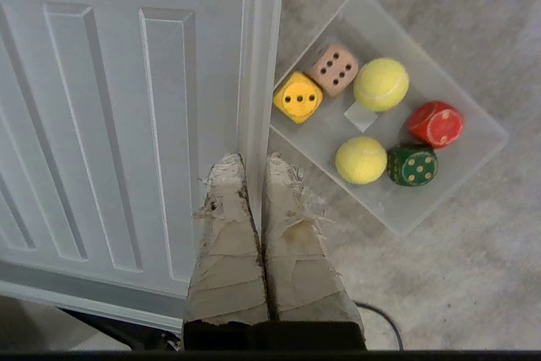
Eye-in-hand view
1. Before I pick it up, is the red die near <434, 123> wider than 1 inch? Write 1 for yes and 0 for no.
1
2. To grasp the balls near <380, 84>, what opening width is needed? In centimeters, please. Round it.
6 centimeters
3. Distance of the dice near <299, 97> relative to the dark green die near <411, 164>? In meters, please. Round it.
0.17 meters
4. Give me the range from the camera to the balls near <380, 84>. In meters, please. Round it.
0.39 meters
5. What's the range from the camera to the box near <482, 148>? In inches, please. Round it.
16 inches
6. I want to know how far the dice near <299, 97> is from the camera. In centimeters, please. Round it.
41 centimeters
